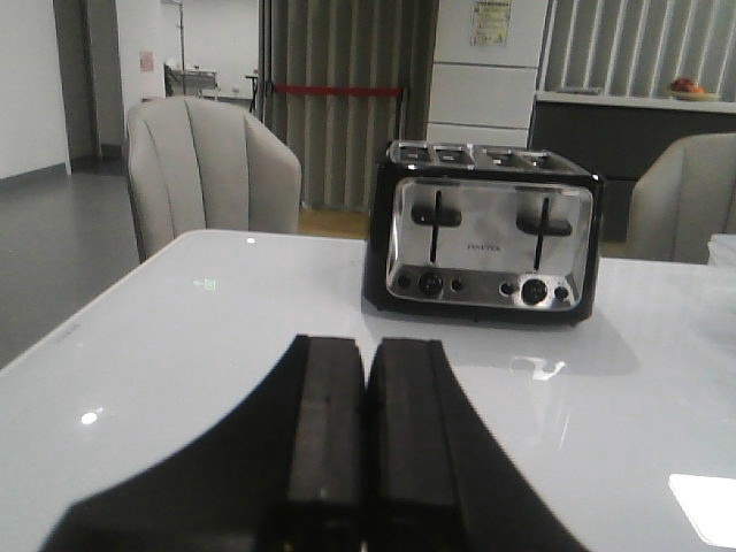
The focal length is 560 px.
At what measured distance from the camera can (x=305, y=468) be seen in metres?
0.076

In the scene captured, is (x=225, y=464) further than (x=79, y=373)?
No

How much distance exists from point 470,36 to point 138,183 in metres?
2.161

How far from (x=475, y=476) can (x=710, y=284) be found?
0.877 metres

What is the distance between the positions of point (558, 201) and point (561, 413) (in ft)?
0.737

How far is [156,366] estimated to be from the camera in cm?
51.9

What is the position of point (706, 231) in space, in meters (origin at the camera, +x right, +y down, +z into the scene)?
(0.931, -0.051, 1.568)

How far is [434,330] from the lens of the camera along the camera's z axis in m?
0.624

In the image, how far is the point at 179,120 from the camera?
58.69 inches

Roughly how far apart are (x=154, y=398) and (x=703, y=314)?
2.113 ft

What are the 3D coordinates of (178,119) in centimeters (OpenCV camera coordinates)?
(-50.0, -34.6, 149.1)

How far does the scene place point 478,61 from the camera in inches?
118.61

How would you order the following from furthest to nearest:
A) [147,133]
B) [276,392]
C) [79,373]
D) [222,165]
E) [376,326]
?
[222,165] > [147,133] > [376,326] > [79,373] > [276,392]

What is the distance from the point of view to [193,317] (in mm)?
620

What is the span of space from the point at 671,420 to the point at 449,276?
25.1 cm

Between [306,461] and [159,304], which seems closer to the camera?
[306,461]

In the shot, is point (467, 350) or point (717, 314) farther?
point (717, 314)

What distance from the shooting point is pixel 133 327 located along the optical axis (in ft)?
1.939

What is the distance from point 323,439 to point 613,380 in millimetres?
529

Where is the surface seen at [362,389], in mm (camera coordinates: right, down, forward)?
(-1, 25, 101)

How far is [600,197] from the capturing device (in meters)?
0.594

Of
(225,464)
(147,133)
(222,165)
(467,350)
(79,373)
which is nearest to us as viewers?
(225,464)

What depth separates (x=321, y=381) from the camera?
0.099m
